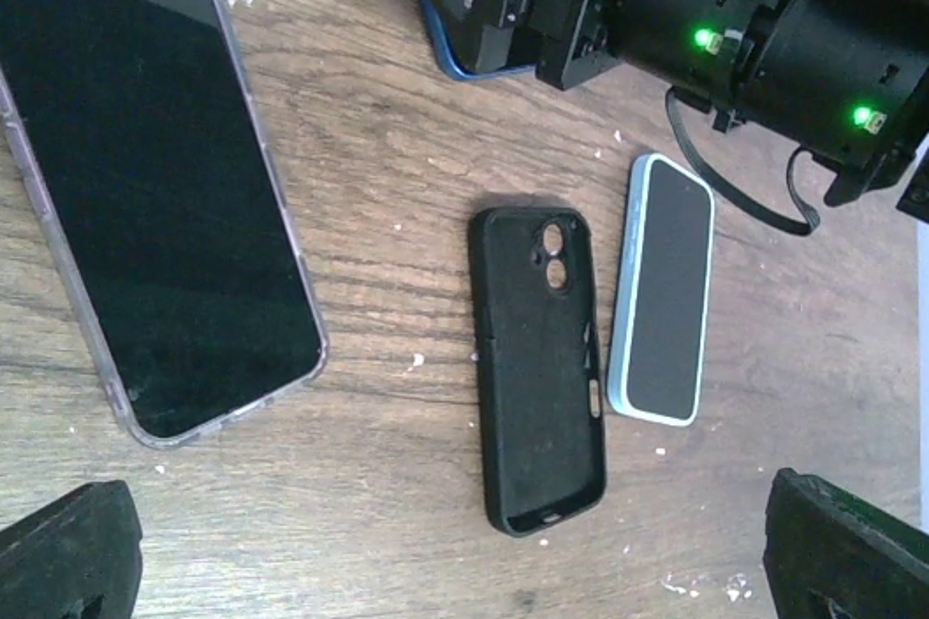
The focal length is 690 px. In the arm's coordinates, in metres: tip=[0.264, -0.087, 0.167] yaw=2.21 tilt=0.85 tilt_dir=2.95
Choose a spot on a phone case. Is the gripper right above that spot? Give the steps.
Phone case: at (535, 327)
Spot straight below the gripper: (137, 423)
Error right in the picture ≈ 0.184 m
Error up in the picture ≈ 0.030 m
Picture right, in the arm's axes = (cos(yaw), sin(yaw)) = (cos(2.21), sin(2.21)) = (-0.597, 0.803)
Picture up, in the arm's axes = (-sin(yaw), cos(yaw)) = (-0.803, -0.597)
Move = error right × picture right + error up × picture up = 0.184 × (-0.597, 0.803) + 0.030 × (-0.803, -0.597) = (-0.134, 0.130) m
New position = tip + move = (0.264, -0.087) + (-0.134, 0.130) = (0.130, 0.043) m
Length of the move = √((-0.134)² + 0.130²) = 0.187 m
Lined up (within 0.02 m)? 0.187 ≥ 0.02, so no
